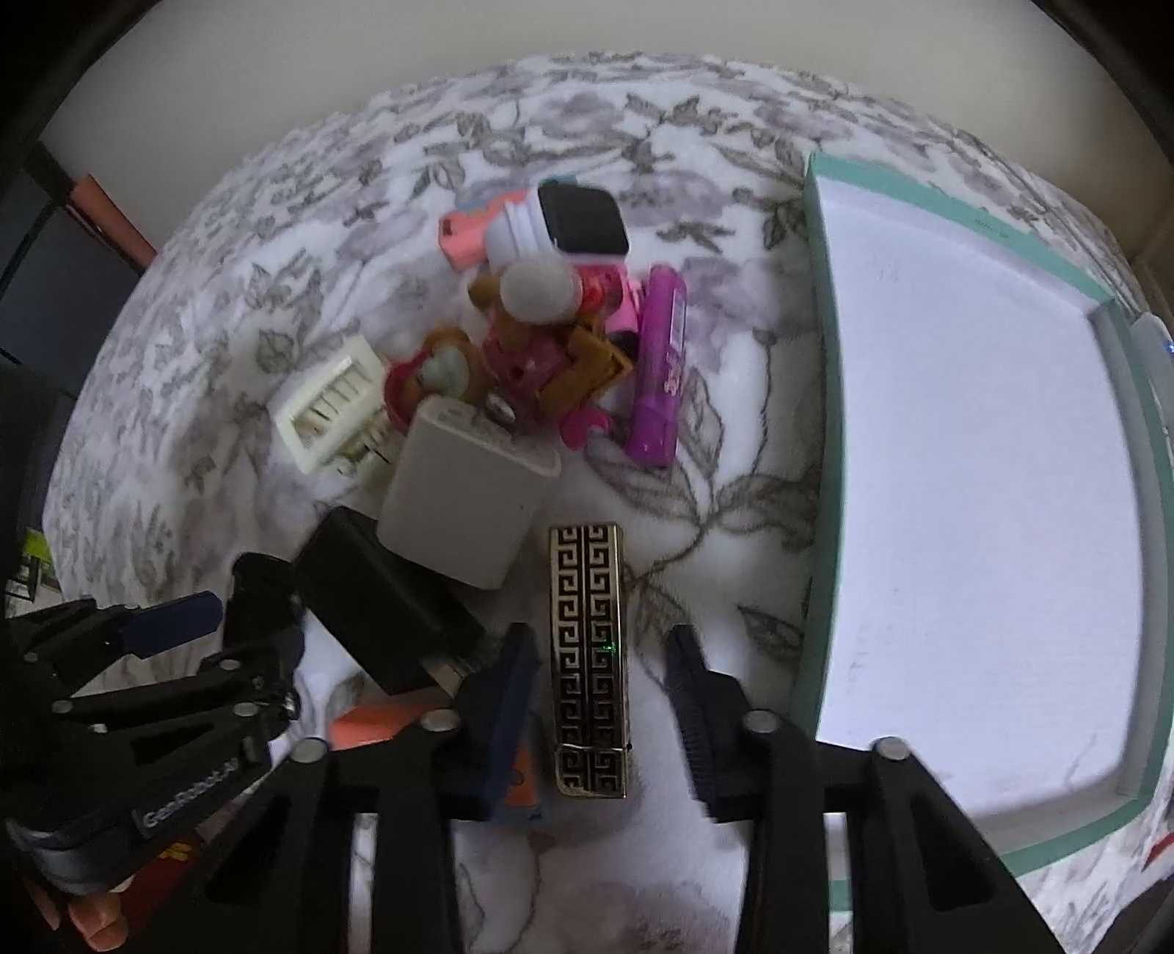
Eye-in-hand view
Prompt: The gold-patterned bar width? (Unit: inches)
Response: 0.8 inches

